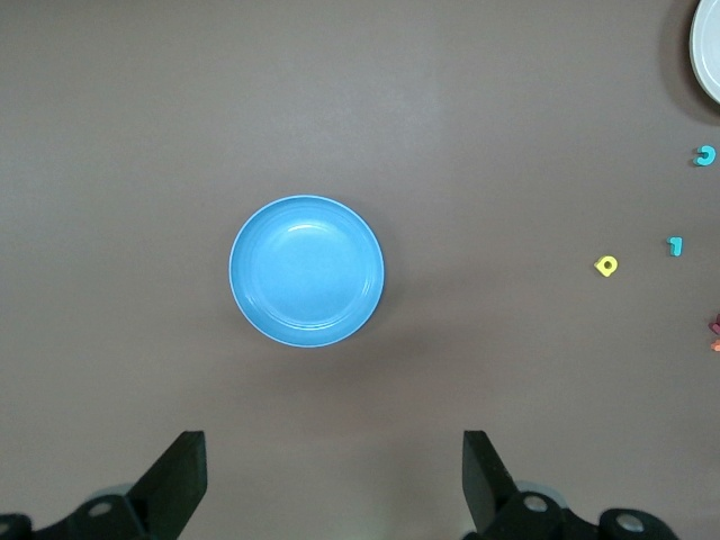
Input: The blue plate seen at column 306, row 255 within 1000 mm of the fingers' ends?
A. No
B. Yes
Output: B
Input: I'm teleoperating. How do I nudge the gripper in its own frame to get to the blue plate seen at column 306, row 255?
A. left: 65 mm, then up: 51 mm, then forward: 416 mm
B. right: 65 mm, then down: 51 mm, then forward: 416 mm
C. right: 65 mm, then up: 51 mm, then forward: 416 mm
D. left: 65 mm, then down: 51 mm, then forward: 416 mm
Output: A
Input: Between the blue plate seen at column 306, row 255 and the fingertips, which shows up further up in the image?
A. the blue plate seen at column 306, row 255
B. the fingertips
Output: A
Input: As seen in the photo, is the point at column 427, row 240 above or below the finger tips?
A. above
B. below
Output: A
